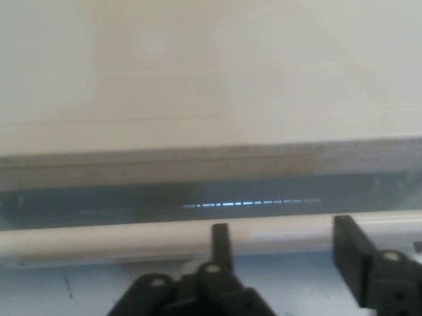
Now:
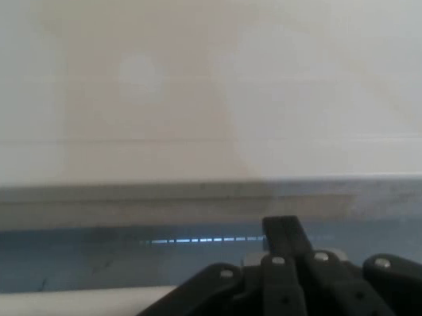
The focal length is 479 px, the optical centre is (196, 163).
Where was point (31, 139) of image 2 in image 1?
[53, 120]
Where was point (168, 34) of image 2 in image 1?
[153, 38]
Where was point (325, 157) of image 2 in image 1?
[269, 128]
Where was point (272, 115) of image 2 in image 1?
[230, 97]
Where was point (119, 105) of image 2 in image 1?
[116, 93]
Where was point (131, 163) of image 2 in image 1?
[125, 136]
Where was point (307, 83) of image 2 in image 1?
[258, 72]
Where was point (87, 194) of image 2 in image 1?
[94, 160]
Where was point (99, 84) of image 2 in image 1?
[101, 78]
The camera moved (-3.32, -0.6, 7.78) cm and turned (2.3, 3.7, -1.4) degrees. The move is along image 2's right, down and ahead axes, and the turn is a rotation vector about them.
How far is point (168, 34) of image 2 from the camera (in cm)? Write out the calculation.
In image 1: (153, 38)
Lens distortion: small
Corrected for the turn = (153, 38) rotated by (-2.3, -3.7, 1.4) degrees = (125, 56)
Parallax in x = 125 - 168 = -43 px
Pixels from centre = 125 - 196 = -71 px
Depth = (focal length × move right - pixels from centre × move ahead) / parallax = (479 × (-3.32) - (-71) × 7.78) / (-43) = (-1590.28 - (-552.38)) / (-43) = -1037.9 / (-43) = 24.1 cm
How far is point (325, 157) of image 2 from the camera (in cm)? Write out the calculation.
In image 1: (269, 128)
Lens distortion: small
Corrected for the turn = (269, 128) rotated by (-2.3, -3.7, 1.4) degrees = (238, 149)
Parallax in x = 238 - 325 = -87 px
Pixels from centre = 238 - 196 = 42 px
Depth = (focal length × move right - pixels from centre × move ahead) / parallax = (479 × (-3.32) - 42 × 7.78) / (-87) = (-1590.28 - 326.76) / (-87) = -1917.04 / (-87) = 22.0 cm
